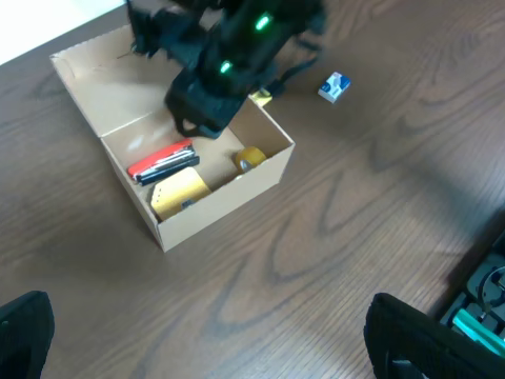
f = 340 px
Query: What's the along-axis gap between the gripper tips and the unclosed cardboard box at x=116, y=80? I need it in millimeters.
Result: Something like 430 millimeters.
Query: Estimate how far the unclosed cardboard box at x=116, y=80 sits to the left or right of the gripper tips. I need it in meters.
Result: Roughly 0.128 meters left for the unclosed cardboard box at x=116, y=80.
